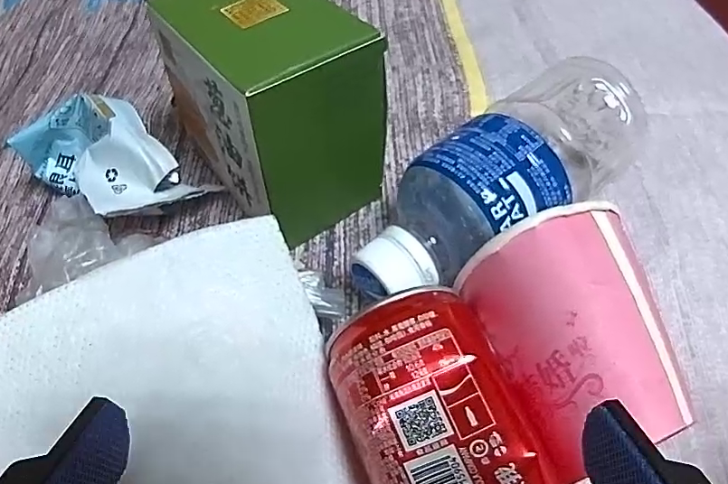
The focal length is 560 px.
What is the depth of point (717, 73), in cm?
32.9
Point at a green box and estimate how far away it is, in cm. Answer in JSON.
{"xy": [276, 99], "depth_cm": 18.2}
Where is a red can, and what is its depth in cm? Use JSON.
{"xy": [445, 434], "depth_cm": 15.4}
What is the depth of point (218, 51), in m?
0.188
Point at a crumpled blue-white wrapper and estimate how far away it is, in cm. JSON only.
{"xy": [95, 153], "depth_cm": 24.1}
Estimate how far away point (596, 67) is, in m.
0.230
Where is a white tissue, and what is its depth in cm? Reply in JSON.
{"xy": [158, 424], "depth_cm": 15.8}
